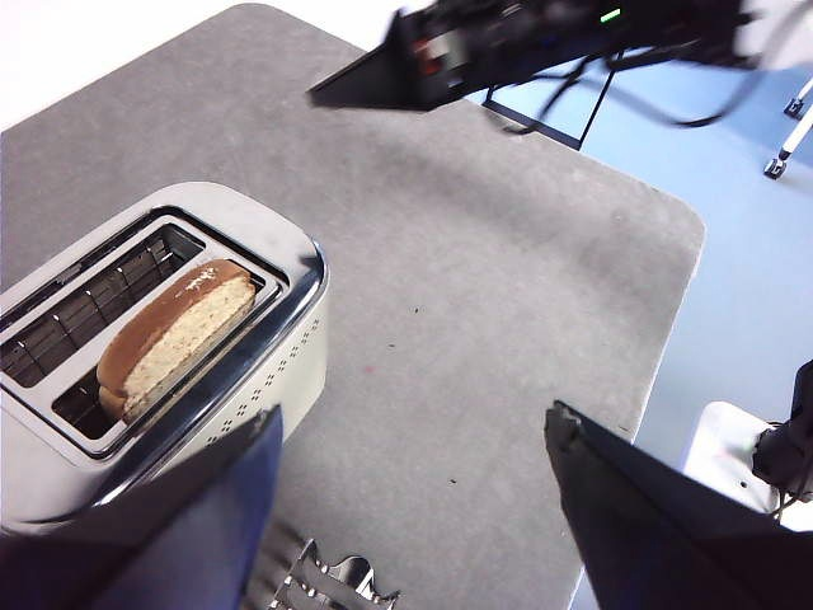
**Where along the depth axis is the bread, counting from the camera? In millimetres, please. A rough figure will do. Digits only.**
311

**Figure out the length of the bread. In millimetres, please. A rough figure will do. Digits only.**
107

